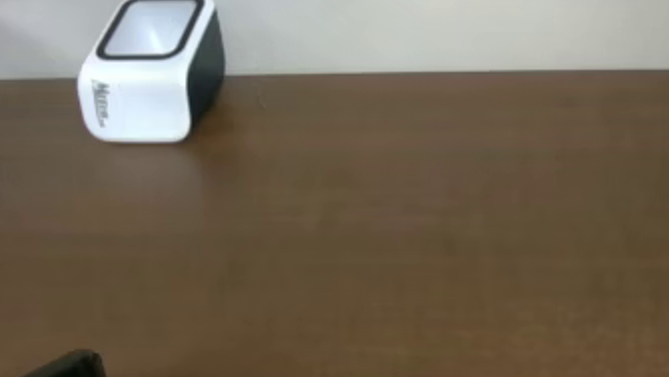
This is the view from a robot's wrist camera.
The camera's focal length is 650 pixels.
(1) Is the separation between pixel column 534, row 48 and the camera under 1100 mm? Return a boolean.
Solution: True
(2) Is the separation between pixel column 144, row 212 and the camera under 1000 mm? Return a boolean.
Solution: True
(3) Is the separation between pixel column 392, row 148 and the camera under 1200 mm? Return a boolean.
Solution: True
(4) Is the separation between pixel column 24, row 56 and the camera under 1000 mm? Return a boolean.
Solution: True
(5) Is the separation between pixel column 36, row 278 and the camera under 950 mm? Return a boolean.
Solution: True
(6) Is the separation between pixel column 498, row 312 and the camera under 700 mm? Return a boolean.
Solution: True
